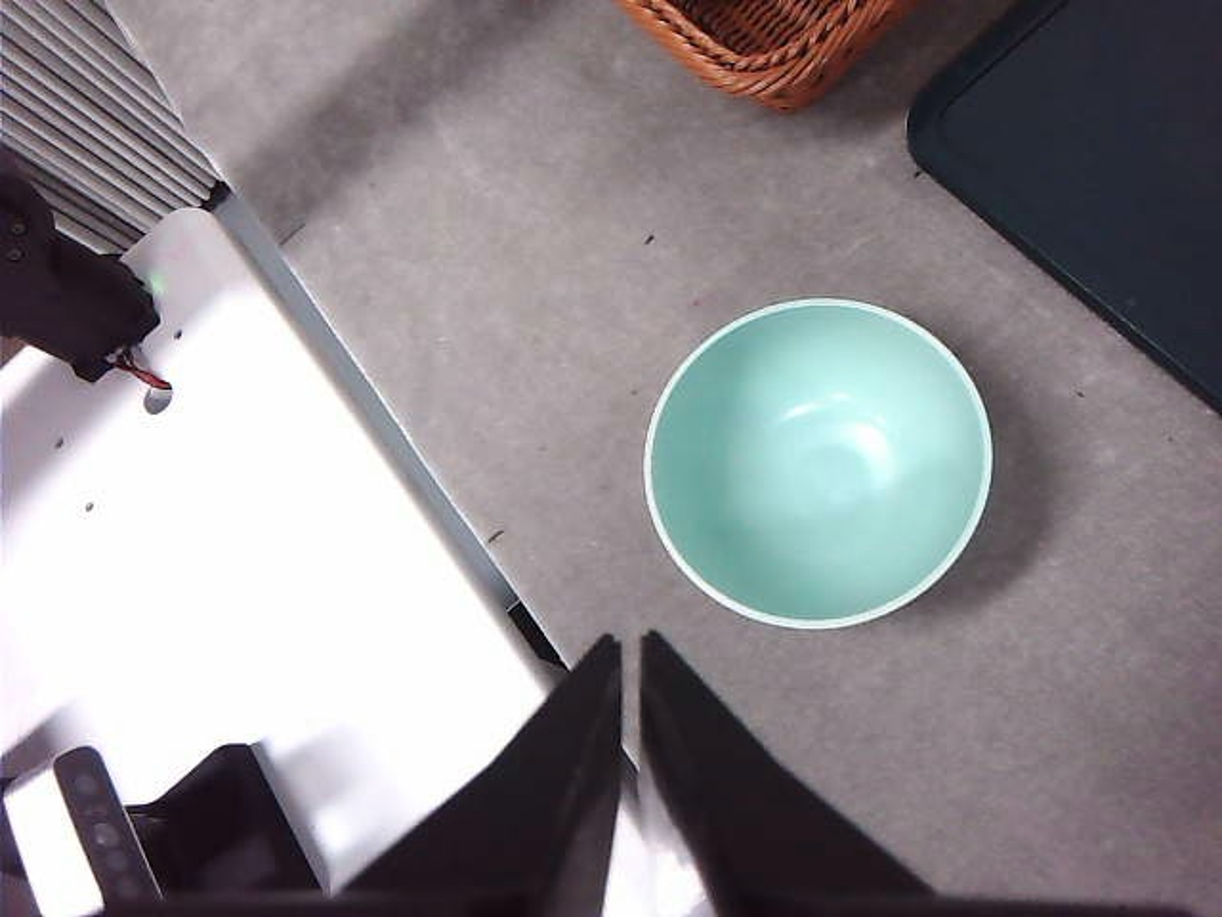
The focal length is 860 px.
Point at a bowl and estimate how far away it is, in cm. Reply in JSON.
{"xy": [820, 461], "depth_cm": 35.3}
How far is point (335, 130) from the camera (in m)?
0.495
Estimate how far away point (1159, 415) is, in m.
0.322
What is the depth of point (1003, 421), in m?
0.339
